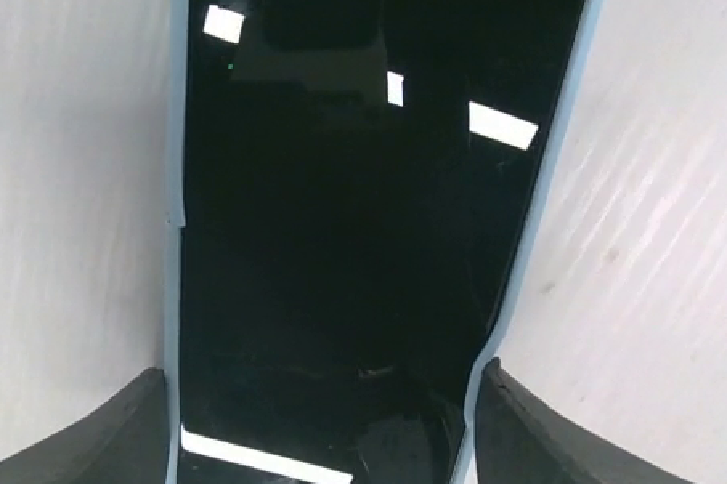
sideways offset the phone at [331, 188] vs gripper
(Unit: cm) 0.1 cm right
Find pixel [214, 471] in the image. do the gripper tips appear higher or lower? higher
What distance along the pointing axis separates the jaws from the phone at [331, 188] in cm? 1.6 cm
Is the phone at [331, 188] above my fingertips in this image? yes
